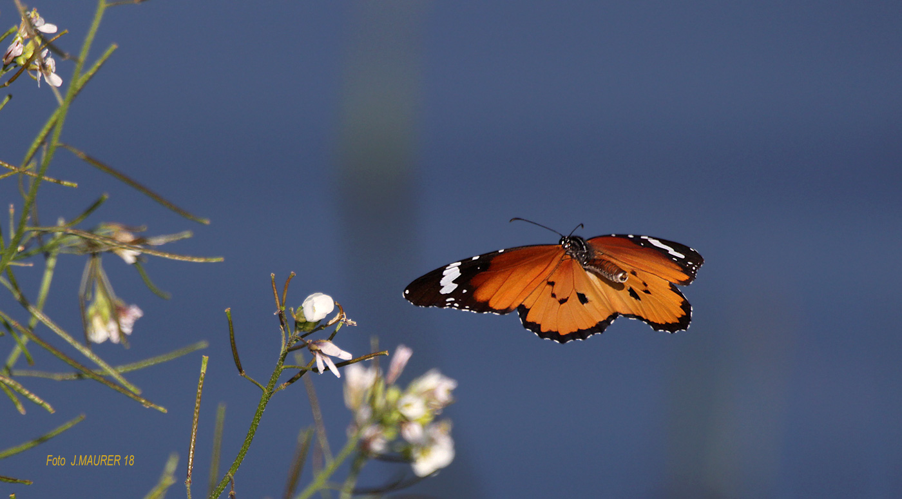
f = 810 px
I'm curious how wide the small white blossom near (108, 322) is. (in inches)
About 0.5 in.

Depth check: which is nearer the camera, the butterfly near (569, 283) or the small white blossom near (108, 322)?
The small white blossom, I think.

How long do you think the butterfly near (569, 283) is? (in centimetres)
Roughly 7.6 cm.

